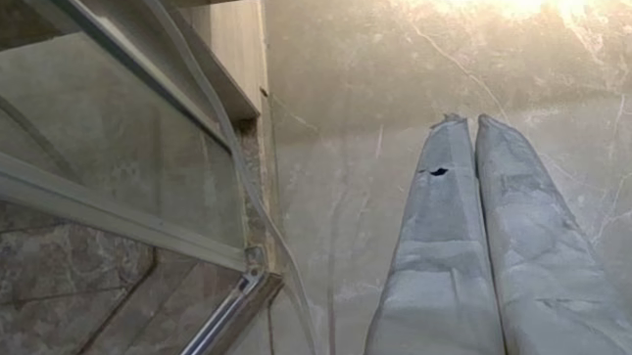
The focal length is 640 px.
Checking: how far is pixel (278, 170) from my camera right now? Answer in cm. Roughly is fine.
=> Approximately 72 centimeters.
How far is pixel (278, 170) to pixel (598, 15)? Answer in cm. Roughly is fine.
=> It's about 41 centimeters.
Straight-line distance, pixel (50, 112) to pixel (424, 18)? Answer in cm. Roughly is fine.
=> Somewhere around 49 centimeters.
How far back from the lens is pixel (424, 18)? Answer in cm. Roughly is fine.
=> 73 centimeters or so.
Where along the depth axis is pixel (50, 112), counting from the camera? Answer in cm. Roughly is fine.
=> Roughly 35 centimeters.
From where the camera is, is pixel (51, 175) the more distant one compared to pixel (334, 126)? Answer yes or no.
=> no
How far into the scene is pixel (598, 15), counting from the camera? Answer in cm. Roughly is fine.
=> I'd say 70 centimeters.
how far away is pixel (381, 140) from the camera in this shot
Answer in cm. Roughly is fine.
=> The depth is 71 centimeters.
